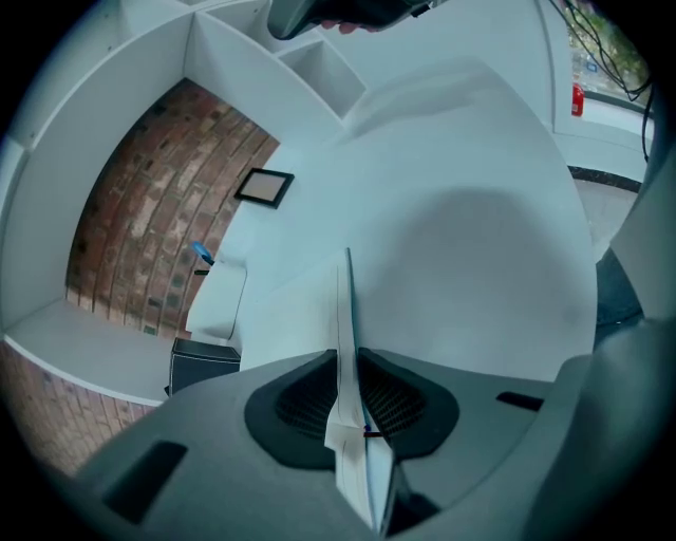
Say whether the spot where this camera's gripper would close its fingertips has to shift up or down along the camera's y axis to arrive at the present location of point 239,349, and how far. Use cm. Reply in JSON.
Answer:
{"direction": "down", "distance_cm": 10.1}

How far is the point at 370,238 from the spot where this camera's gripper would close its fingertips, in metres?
0.106

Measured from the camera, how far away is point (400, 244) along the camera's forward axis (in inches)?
5.56

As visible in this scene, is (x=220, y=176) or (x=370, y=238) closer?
(x=370, y=238)

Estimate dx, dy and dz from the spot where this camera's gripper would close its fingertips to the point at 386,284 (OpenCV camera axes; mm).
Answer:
(29, -41, 26)

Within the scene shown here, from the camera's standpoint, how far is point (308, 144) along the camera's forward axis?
409mm

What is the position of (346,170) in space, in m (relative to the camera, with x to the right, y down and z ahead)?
(0.007, -0.173, 0.251)

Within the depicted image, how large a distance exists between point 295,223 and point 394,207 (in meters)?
0.198

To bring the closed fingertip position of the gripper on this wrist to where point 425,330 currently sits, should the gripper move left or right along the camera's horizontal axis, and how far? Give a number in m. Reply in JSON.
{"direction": "right", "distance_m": 0.051}

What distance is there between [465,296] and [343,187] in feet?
0.728

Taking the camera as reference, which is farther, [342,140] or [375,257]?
[342,140]

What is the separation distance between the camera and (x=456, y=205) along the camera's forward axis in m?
0.120

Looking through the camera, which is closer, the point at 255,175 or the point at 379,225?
the point at 379,225

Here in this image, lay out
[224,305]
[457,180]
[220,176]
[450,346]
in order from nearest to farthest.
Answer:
[450,346] → [457,180] → [224,305] → [220,176]

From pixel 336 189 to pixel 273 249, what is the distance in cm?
17.2

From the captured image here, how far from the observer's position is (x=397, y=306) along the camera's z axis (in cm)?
12.2

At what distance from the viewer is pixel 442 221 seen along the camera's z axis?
12.4 centimetres

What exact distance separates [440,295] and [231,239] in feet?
1.580

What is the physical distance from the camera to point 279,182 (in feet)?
1.261

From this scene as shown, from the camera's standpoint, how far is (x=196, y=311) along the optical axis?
252 millimetres

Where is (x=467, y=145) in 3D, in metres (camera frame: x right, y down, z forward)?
(0.147, -0.148, 0.130)

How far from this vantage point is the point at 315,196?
284 millimetres

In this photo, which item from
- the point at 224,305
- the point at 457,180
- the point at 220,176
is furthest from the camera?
the point at 220,176

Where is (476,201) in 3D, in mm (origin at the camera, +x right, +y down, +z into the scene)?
(118, -61, 110)

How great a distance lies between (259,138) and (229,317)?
592 millimetres

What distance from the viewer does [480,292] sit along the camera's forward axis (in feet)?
0.296

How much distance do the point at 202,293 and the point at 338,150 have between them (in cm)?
42.0
